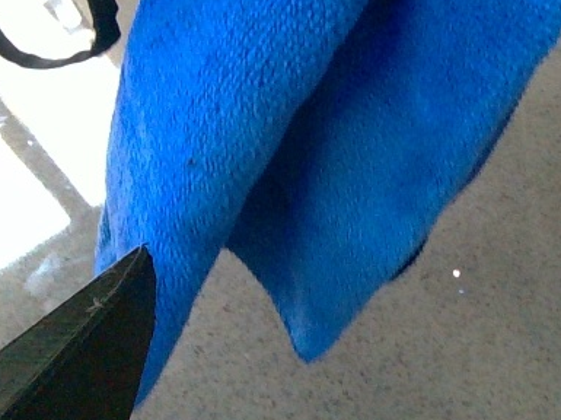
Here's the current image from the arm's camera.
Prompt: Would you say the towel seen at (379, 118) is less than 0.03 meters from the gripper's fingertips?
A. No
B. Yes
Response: A

